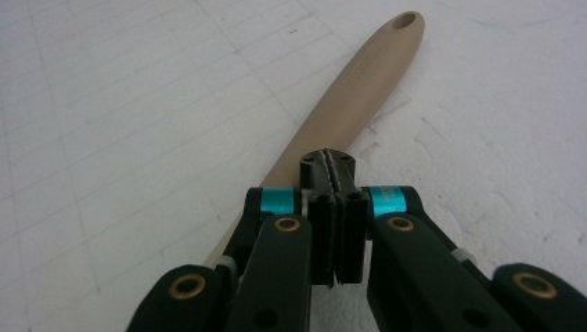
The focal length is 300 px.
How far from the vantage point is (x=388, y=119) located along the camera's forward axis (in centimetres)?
12.8

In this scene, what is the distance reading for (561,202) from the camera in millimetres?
104

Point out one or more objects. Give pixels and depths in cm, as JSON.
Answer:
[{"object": "spatula", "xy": [346, 104], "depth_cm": 10.0}]

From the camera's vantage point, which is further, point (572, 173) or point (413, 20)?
point (413, 20)

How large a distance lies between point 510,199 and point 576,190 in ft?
0.076

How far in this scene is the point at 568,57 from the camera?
13.5 cm

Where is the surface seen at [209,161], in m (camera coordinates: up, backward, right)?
(0.002, -0.126, -0.035)

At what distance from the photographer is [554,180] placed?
108mm

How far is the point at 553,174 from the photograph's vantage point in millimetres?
109

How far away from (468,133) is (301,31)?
9.8 centimetres

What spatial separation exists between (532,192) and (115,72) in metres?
0.197

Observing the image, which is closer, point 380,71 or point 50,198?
point 380,71

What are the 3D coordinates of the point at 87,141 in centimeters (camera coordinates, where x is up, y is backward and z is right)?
(1.1, -13.8, -9.5)

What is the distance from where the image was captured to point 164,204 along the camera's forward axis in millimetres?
118

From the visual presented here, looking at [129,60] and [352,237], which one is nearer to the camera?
[352,237]

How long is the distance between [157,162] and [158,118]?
0.082 ft

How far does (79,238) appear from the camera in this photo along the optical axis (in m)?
0.115

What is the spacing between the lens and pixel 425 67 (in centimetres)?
14.0
